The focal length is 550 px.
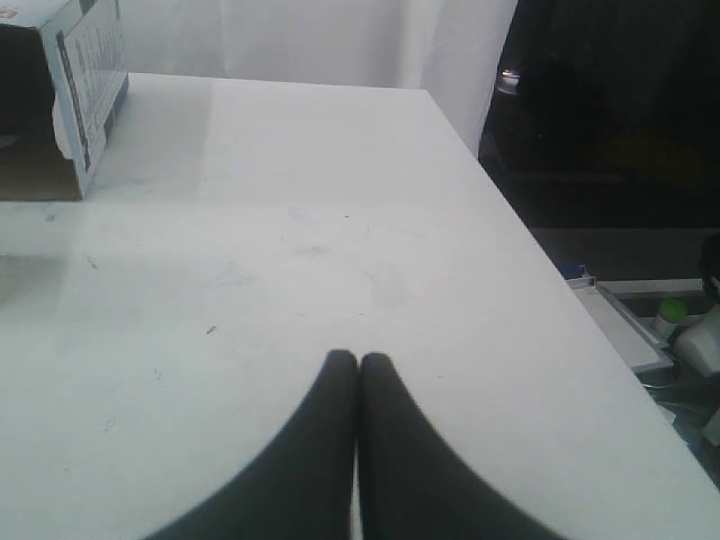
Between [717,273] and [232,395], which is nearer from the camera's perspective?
[232,395]

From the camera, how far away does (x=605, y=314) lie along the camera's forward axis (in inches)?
49.12

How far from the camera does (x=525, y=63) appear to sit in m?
1.21

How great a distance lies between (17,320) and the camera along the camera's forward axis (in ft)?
1.13

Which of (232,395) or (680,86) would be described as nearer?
(232,395)

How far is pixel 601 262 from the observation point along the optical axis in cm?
141.2

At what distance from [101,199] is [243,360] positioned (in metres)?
0.23

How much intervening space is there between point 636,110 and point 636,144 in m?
0.09

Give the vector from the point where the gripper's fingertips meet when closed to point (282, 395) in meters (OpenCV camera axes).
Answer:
(-0.042, 0.051, 0.190)

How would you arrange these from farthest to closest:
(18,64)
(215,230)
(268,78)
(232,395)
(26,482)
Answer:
(268,78) → (215,230) → (18,64) → (232,395) → (26,482)

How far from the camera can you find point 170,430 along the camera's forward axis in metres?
0.28

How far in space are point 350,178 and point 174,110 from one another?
0.23 meters

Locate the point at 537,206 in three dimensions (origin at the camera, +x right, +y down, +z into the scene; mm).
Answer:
(444, -102, 1381)

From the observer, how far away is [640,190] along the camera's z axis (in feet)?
4.51

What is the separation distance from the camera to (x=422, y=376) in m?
0.34

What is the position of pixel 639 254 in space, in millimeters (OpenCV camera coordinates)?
(720, 18, 1433)

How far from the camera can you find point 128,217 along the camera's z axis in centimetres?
44.9

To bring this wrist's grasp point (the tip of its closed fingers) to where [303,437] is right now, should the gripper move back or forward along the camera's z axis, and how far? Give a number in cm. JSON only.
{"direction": "back", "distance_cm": 3.8}

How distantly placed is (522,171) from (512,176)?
2.5 cm

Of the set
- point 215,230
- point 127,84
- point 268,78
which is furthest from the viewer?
point 268,78

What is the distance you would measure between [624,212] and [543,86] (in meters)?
0.40

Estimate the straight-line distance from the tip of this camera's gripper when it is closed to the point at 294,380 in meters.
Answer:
0.21

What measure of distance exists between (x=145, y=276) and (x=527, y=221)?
1158 millimetres

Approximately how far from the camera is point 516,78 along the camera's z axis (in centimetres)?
122.6

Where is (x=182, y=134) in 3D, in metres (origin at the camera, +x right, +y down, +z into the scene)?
(-0.184, -0.119, 0.585)

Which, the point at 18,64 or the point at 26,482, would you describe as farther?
the point at 18,64

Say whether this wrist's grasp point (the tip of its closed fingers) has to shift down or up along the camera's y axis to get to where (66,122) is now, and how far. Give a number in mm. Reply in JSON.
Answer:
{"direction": "up", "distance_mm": 126}
